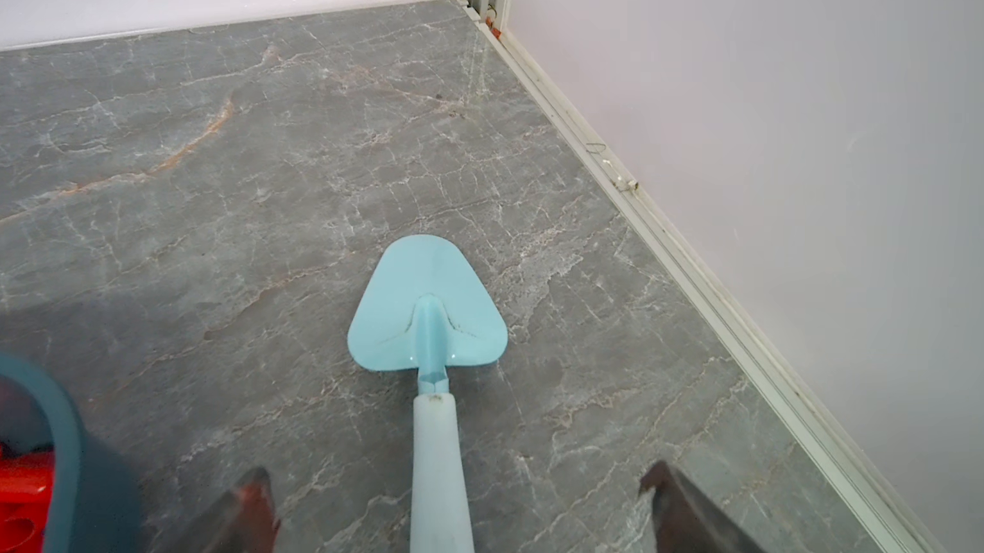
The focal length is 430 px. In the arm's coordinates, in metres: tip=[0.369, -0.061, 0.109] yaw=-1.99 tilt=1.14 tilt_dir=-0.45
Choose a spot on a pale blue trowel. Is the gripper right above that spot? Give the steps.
Pale blue trowel: pixel (427, 324)
Where the gripper would land: (446, 542)
Error right in the image ≈ -0.010 m
Error up in the image ≈ 0.077 m
Image right, in the arm's axes = (cos(yaw), sin(yaw)) = (cos(-1.99), sin(-1.99)) = (-0.407, -0.913)
Image up, in the arm's axes = (-sin(yaw), cos(yaw)) = (0.913, -0.407)
Move = error right * image right + error up * image up = -0.010 * (-0.407, -0.913) + 0.077 * (0.913, -0.407) = (0.074, -0.022) m
New position = tip + move = (0.369, -0.061) + (0.074, -0.022) = (0.443, -0.083) m
Distance to move = sqrt(0.074^2 + (-0.022)^2) = 0.077 m
Lined up (within 0.02 m)? 0.077 >= 0.02, so no
